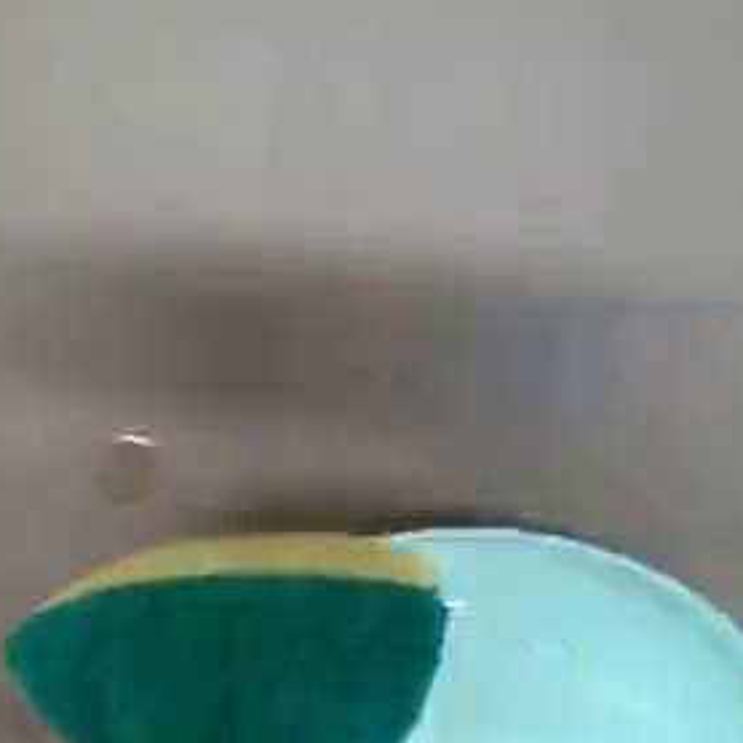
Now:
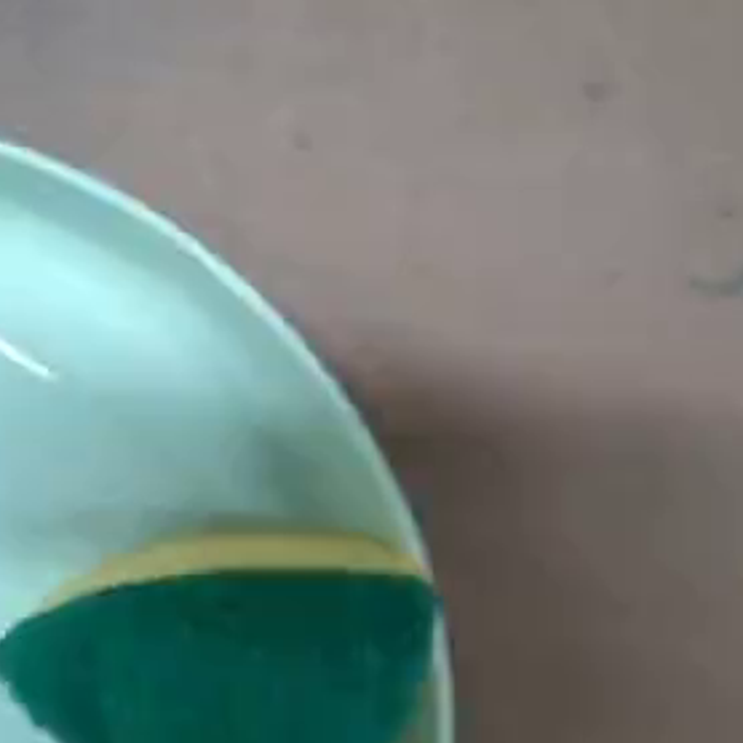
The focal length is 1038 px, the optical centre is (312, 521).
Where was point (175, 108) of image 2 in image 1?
[625, 475]
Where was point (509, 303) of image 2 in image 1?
out of view
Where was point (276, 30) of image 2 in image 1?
[693, 423]
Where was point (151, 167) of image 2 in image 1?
[609, 513]
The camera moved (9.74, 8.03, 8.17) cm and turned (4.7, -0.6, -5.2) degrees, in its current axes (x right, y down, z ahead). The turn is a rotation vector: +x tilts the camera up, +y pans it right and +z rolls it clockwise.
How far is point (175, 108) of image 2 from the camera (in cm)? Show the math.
Match in image 1: (625, 475)
Lens distortion: small
Corrected for the turn = (625, 475) rotated by (-4.7, 0.6, 5.2) degrees = (636, 589)
Parallax in y = 589 - 108 = 481 px
Pixels from centre = 589 - 521 = 68 px
Depth = (focal length * move down - pixels from centre * move ahead) / parallax = (1038 * 8.03 - 68 * 8.17) / 481 = (8335.14 - 555.56) / 481 = 7779.58 / 481 = 16.2 cm
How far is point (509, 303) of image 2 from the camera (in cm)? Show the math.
Match in image 1: out of view, so can't triangulate
Depth by eye: about 16.5 cm
